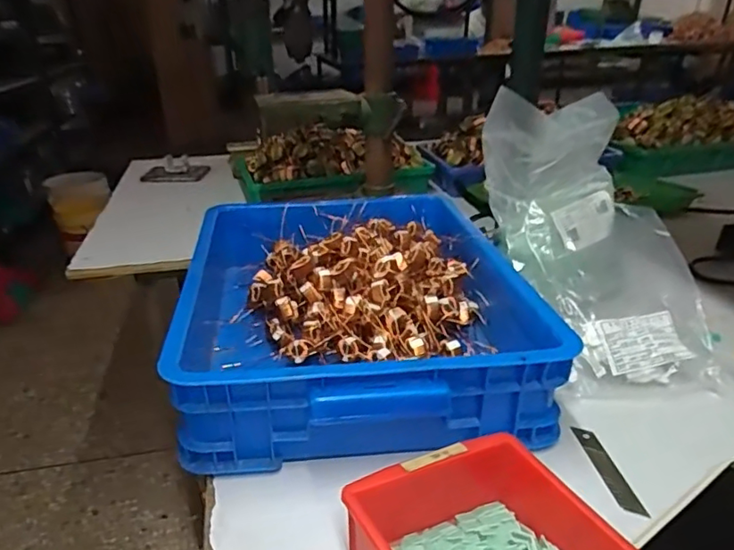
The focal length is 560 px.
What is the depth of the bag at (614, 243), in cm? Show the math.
Opposite edges: (505, 86), (644, 392)
True size ~ 36.0 cm
Apparent size = sqrt((644 - 505)**2 + (392 - 86)**2) = 336 px
Depth = focal length * true size / apparent size = 560 * 36.0 / 336 = 60.0 cm
